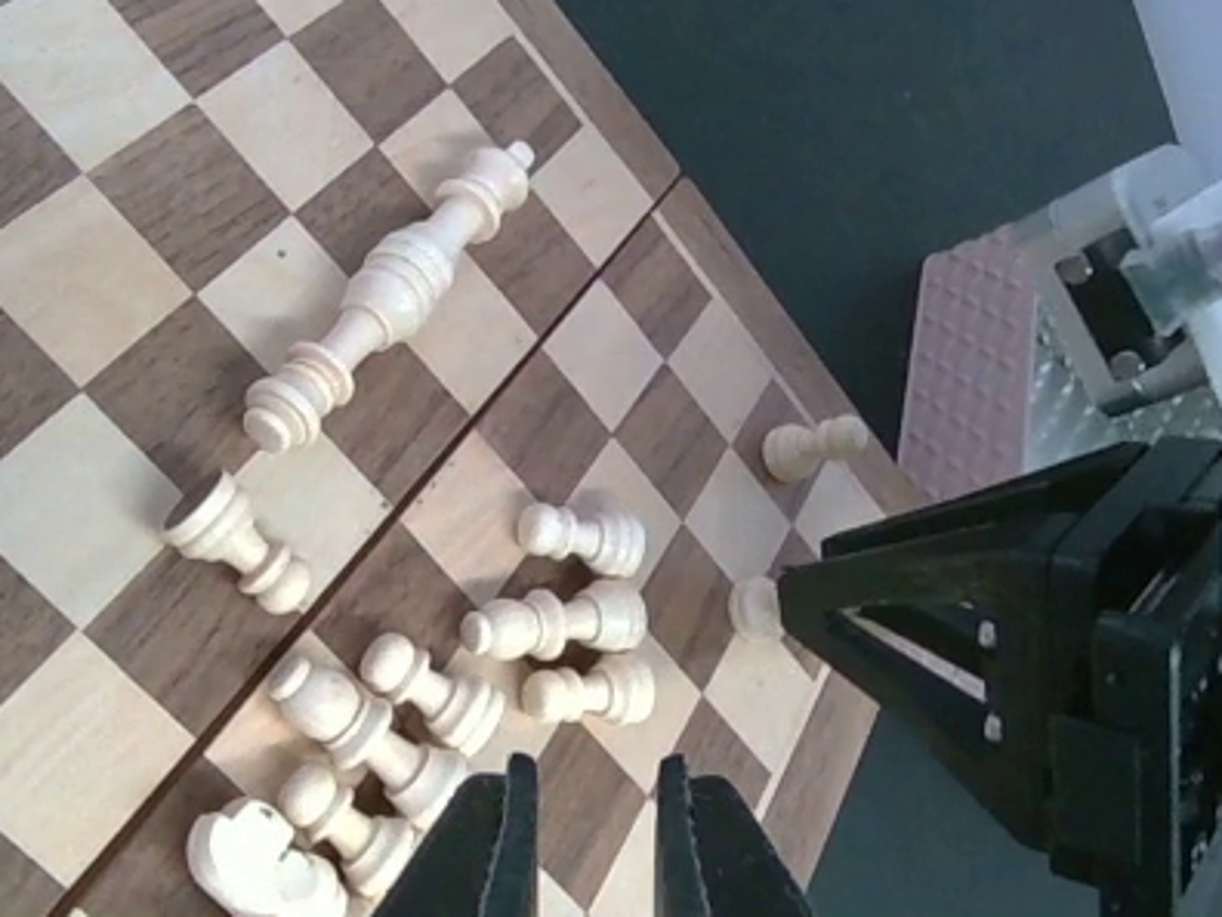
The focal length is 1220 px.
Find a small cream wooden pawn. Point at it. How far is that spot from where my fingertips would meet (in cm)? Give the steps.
Where the fingertips would meet: pixel (602, 840), depth ≈ 9.6 cm
Small cream wooden pawn: pixel (319, 699), depth ≈ 21.5 cm
Forward = object depth - fingertip depth = 21.5 - 9.6 = 11.9 cm
Right of the fingertips ≈ -5.0 cm
Down from the fingertips ≈ 1.6 cm
Distance = √(forward² + right² + down²) = √(11.9² + (-5.0)² + 1.6²) = 13.0 cm
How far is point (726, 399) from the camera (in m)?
0.328
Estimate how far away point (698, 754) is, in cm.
28.8
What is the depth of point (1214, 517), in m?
0.223
